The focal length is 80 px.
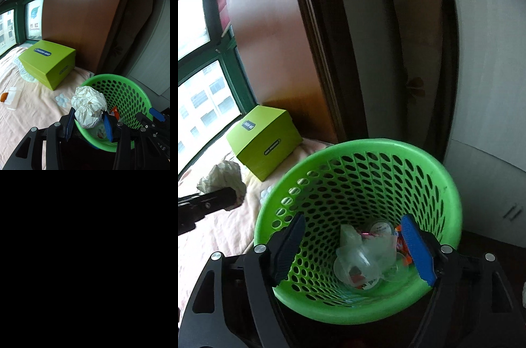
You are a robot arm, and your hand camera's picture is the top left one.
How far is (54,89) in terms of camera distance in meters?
0.264

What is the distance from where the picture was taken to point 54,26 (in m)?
0.241

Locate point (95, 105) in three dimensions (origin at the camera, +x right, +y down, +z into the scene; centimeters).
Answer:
(1.2, 2.4, 9.2)

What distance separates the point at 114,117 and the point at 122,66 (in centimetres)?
64.4

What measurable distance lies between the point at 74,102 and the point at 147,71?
53.6cm

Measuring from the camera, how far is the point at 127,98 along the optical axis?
319mm

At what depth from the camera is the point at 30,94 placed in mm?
237

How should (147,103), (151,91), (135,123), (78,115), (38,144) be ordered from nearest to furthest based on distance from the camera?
(38,144), (78,115), (147,103), (135,123), (151,91)

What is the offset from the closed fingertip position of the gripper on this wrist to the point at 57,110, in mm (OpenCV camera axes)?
(-84, 32, 90)

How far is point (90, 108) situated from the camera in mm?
91

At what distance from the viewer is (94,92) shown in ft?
0.354

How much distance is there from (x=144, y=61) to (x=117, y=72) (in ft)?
0.999

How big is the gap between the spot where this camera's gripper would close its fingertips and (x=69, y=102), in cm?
12.9

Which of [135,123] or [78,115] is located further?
[135,123]

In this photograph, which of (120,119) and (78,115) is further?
(120,119)

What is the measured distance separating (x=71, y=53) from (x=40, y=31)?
77.5cm

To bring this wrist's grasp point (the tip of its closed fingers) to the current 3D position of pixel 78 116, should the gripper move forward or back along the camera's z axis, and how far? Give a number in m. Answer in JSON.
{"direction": "back", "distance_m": 0.035}

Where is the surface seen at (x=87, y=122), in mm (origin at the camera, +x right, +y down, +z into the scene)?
(3, 45, 89)

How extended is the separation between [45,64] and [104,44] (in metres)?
0.191

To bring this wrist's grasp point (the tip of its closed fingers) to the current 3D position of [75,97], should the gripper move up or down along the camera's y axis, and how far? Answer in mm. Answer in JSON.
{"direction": "up", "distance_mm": 23}

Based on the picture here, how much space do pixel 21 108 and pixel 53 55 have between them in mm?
206

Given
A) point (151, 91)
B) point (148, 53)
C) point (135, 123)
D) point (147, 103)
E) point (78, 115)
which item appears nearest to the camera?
point (78, 115)

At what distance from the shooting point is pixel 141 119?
0.392 ft

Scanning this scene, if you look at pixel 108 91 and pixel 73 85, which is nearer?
pixel 73 85

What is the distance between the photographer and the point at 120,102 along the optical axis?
0.360 meters

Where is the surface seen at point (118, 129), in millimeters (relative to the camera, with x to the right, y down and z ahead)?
(33, 44, 67)

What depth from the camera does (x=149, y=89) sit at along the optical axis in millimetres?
486
